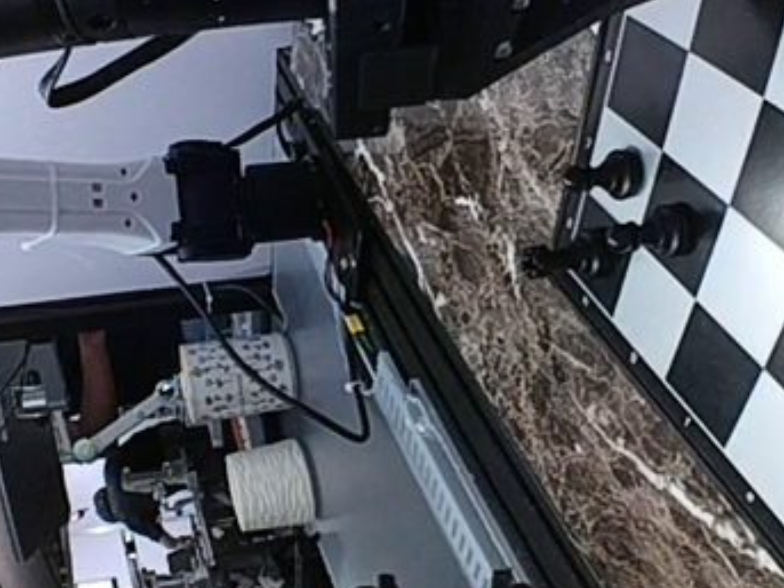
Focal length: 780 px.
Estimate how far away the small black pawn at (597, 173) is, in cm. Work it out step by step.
Physical span ≈ 2.5 cm
Edge pixels: (565, 173), (643, 173)
Span in pixels = 643 - 565 = 78 px
Depth = focal length * physical span / span in pixels = 780 * 2.5 / 78 = 25.0 cm
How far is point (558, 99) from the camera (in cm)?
30.4
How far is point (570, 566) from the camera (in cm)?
32.9
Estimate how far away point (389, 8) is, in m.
0.134
